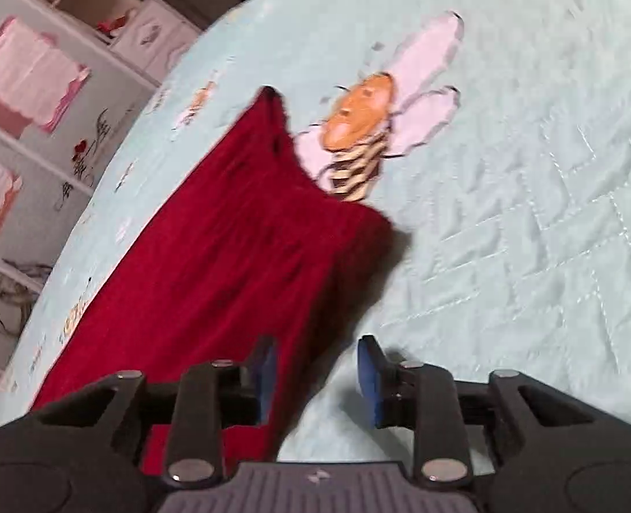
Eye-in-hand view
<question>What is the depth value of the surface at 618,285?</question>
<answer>104 millimetres</answer>
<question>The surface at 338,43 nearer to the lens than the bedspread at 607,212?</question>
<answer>no</answer>
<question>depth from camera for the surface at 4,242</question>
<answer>2069 millimetres</answer>
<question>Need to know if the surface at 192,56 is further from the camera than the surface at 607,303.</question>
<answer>yes</answer>
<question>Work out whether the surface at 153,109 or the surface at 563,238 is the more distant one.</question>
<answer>the surface at 153,109</answer>
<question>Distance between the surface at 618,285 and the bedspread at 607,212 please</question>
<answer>27 millimetres</answer>
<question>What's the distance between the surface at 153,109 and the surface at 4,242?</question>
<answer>1659 millimetres</answer>
